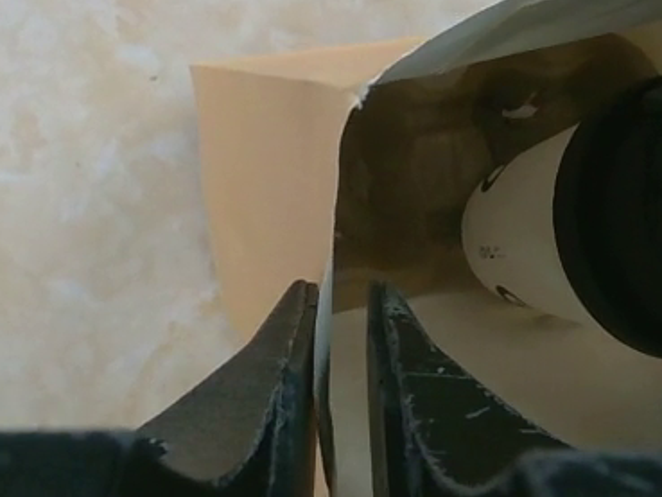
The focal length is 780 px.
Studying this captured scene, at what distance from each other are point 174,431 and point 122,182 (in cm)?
33.1

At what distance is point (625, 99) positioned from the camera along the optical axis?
22.6cm

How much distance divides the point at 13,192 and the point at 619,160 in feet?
0.960

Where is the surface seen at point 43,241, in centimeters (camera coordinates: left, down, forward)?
(14.0, -0.4, 37.9)

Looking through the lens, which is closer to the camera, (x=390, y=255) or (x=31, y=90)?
(x=390, y=255)

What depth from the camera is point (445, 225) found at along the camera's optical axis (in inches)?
13.82

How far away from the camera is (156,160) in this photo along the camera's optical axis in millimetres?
401

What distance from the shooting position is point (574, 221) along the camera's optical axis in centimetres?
22.5

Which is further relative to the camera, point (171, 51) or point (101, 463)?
point (171, 51)

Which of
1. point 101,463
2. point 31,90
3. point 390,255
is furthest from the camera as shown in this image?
point 31,90

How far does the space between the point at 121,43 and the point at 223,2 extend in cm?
6.4

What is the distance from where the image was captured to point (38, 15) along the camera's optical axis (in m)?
0.423

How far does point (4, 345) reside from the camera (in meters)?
0.360

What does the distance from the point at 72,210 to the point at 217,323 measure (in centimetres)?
9.3

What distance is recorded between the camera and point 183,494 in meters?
0.044

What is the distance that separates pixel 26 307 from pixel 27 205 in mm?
53

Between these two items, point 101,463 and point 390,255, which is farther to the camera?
point 390,255

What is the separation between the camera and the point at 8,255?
0.375 metres

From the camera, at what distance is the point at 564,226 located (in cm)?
22.7

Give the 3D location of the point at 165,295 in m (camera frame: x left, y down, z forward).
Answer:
(0.079, 0.022, 0.377)

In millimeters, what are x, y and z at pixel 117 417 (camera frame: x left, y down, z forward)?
(96, 75, 355)

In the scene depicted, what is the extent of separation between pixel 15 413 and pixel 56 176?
0.384 feet

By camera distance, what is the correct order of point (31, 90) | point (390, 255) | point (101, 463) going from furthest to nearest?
1. point (31, 90)
2. point (390, 255)
3. point (101, 463)
